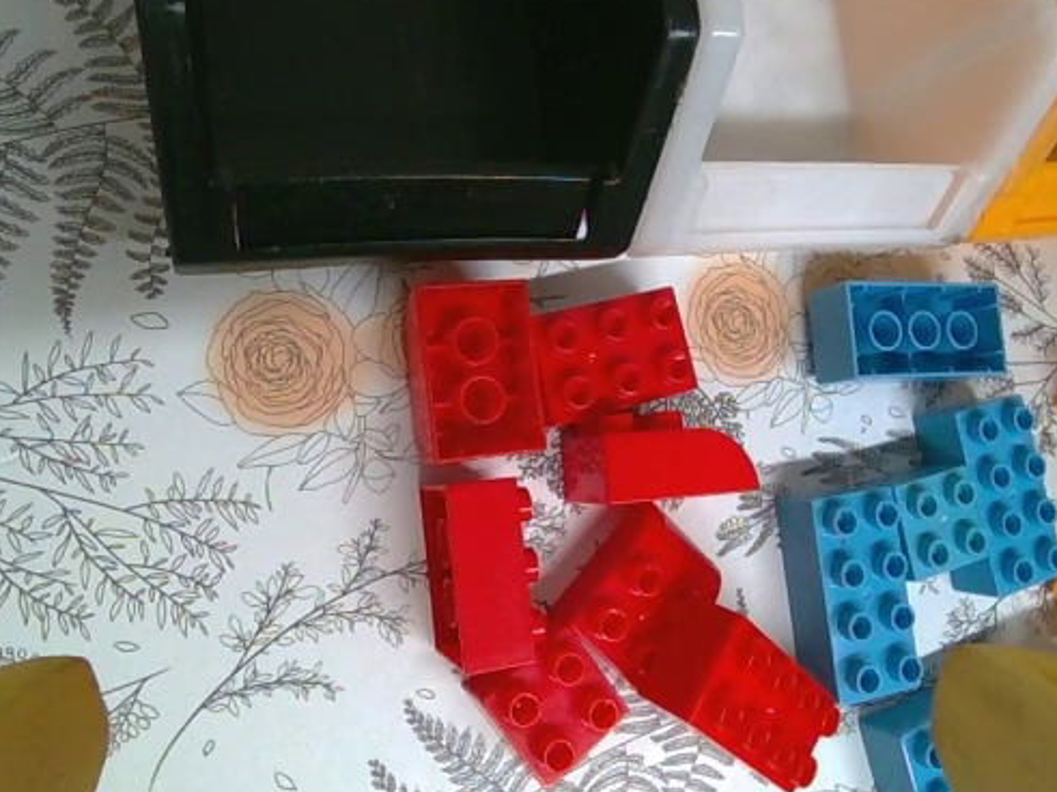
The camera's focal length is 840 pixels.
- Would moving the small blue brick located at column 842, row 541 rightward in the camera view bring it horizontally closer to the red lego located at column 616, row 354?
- No.
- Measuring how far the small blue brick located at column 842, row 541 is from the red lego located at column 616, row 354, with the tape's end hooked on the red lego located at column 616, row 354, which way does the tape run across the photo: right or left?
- Right.
